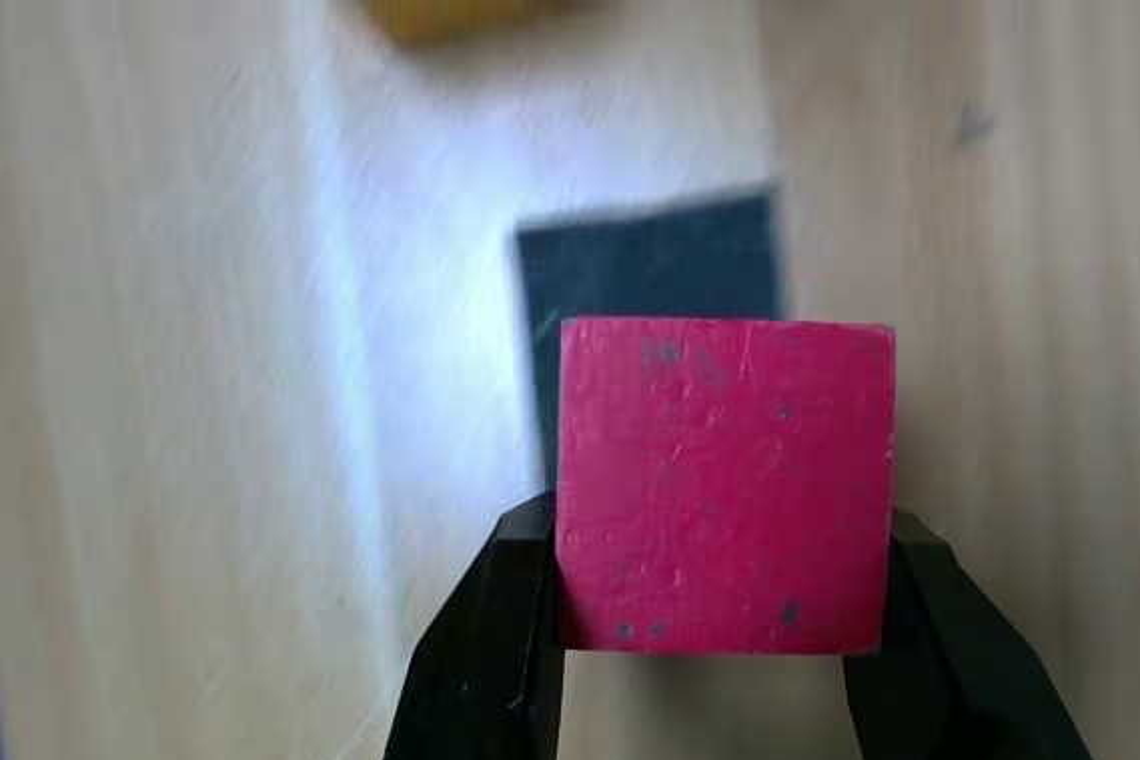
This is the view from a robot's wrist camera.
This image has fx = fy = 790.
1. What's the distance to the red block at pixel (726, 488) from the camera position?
Relative to the camera, the red block at pixel (726, 488) sits at a depth of 10.0 centimetres.
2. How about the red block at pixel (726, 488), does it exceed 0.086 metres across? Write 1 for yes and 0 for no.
0
